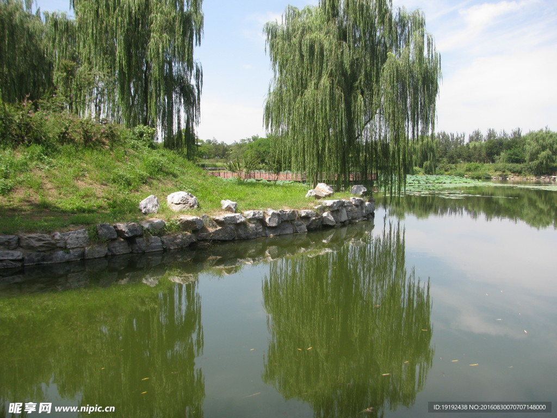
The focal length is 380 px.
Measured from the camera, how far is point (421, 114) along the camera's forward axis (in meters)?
12.1

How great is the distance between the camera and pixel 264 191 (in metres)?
11.0

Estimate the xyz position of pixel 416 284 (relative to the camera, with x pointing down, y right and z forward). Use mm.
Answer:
(1079, 1983, 5387)

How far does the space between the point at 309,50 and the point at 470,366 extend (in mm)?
10356

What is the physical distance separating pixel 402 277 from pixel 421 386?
9.70 feet

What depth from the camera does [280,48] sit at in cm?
1290

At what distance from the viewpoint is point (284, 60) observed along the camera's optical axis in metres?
12.8

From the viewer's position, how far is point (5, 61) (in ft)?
37.9

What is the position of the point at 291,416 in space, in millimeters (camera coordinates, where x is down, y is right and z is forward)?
(1406, 87, 2555)

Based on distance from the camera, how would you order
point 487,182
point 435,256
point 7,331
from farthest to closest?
point 487,182
point 435,256
point 7,331

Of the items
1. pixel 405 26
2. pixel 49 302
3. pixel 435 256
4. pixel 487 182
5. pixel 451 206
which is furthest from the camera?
pixel 487 182

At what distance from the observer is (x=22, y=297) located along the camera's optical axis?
4.43 m

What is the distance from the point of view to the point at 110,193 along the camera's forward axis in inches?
307

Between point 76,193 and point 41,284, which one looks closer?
point 41,284

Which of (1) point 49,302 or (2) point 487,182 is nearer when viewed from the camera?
(1) point 49,302

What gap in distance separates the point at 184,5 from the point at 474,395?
13.7m

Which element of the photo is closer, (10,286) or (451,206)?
(10,286)

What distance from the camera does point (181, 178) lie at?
1009 cm

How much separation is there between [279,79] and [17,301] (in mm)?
11275

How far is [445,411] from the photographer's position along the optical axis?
104 inches

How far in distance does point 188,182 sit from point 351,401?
8013 mm

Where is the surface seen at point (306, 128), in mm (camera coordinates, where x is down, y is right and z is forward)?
(-2473, 863, 11594)

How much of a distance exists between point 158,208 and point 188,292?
2.96 metres
